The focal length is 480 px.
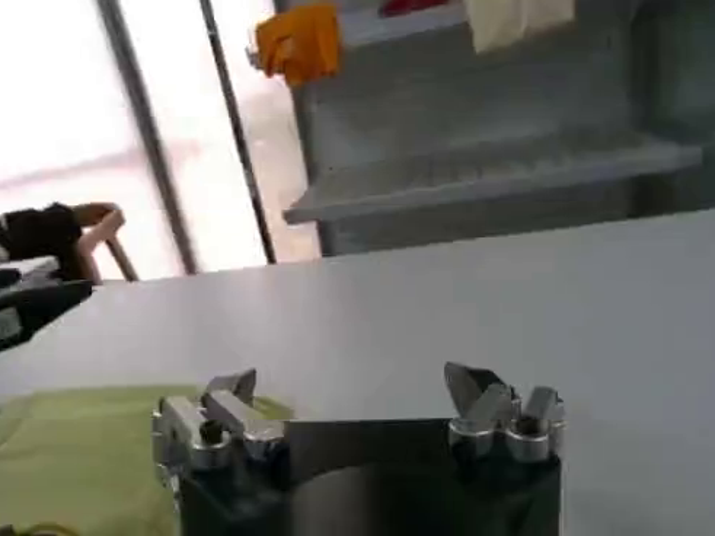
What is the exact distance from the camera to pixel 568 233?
0.542 meters

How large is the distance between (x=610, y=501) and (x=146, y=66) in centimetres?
196.6

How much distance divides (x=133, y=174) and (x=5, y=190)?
2.249 ft

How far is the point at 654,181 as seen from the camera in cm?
132.4

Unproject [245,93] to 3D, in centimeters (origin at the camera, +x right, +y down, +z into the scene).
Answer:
(-39.7, -61.2, 169.5)

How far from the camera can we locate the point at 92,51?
1.781 m

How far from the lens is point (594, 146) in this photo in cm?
116.1

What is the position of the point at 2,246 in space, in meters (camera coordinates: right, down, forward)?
(-1.294, -0.077, 1.699)

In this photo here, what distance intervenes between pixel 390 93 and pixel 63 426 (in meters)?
1.252

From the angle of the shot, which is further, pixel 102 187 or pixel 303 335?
pixel 102 187

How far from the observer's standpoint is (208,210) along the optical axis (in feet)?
6.319

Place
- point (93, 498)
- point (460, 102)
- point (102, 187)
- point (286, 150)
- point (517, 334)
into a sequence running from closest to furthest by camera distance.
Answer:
1. point (93, 498)
2. point (517, 334)
3. point (460, 102)
4. point (286, 150)
5. point (102, 187)

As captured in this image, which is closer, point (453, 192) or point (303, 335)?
point (303, 335)

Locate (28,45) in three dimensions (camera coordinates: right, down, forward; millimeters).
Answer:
(-1272, -856, 1818)

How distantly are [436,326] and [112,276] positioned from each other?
6.887 feet

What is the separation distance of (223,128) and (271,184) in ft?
0.876

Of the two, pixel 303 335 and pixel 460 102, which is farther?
pixel 460 102

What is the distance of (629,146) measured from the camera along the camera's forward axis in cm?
110.8

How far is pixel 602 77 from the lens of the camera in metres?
1.298

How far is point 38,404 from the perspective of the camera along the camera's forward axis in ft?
1.345

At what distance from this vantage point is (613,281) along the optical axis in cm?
42.3

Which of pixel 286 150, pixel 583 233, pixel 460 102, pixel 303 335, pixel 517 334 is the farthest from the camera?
pixel 286 150

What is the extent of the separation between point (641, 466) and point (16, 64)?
2.375 metres
